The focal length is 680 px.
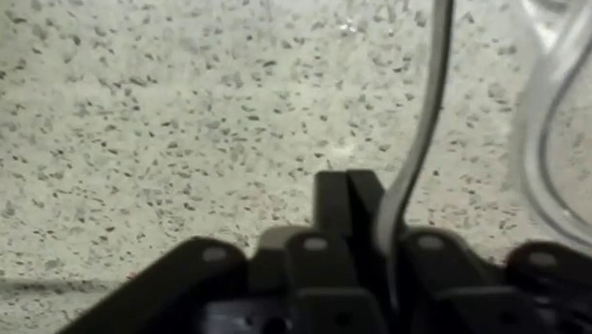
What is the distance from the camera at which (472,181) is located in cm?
26.8

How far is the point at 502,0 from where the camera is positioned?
21.4cm

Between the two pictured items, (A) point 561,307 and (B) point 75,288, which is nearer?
(A) point 561,307

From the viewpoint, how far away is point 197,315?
0.357 ft

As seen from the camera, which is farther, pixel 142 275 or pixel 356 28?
pixel 356 28

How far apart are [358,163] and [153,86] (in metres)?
0.08

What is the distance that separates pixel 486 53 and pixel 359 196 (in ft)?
0.31

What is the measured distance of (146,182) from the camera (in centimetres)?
26.9

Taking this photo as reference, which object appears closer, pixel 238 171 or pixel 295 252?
pixel 295 252

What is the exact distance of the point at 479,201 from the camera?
27.5 cm

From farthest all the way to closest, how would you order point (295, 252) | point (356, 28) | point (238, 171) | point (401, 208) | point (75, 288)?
1. point (75, 288)
2. point (238, 171)
3. point (356, 28)
4. point (401, 208)
5. point (295, 252)

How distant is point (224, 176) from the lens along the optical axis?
26.6 centimetres

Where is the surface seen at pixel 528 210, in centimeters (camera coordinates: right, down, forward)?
(8.9, 1.7, 27.8)

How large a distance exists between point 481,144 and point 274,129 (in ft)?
0.24

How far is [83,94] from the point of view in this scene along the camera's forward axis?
0.782ft

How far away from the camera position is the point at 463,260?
0.422 ft

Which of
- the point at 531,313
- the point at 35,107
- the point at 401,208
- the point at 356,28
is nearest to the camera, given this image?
the point at 531,313

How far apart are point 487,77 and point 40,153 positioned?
16.6cm

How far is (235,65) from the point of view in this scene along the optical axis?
0.753 feet

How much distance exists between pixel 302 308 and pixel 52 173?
0.625 ft

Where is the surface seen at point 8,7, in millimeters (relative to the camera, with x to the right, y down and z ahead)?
(-93, -52, 214)

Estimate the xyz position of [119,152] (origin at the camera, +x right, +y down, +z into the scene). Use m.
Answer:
(-0.068, -0.006, 0.258)
